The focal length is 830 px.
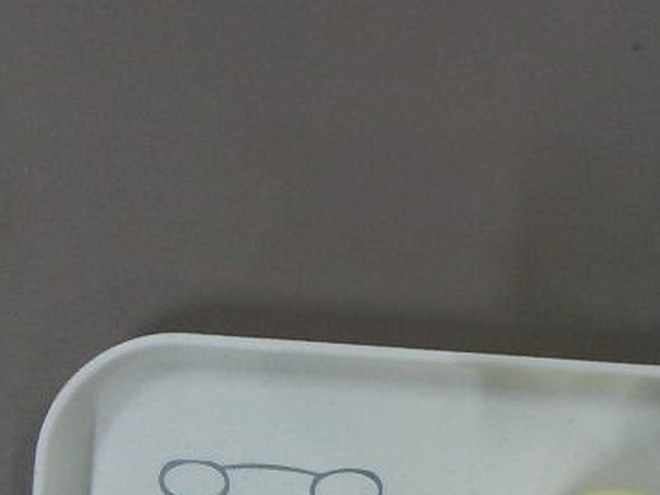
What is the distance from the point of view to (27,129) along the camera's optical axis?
0.230m

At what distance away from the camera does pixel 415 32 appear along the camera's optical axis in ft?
0.745

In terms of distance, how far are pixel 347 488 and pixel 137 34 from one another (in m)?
0.136

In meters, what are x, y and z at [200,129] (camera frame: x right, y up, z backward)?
(-0.035, 0.032, -0.229)

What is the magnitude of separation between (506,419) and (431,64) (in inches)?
3.95

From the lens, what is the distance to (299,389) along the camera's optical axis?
228 mm

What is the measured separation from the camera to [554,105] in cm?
22.7

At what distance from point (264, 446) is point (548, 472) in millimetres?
79

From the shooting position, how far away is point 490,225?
228 mm

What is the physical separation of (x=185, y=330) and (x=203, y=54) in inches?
2.97

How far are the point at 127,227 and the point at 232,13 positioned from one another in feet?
0.213

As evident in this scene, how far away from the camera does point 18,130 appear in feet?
0.753

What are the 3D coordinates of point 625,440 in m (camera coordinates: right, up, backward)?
(0.082, -0.054, -0.226)

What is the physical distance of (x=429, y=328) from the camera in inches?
9.00

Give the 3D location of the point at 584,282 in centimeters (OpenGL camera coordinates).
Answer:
(7.1, -1.0, -22.8)

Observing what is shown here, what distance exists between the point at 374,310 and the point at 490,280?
0.109ft

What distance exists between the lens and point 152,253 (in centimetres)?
23.0

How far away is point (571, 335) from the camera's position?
228mm
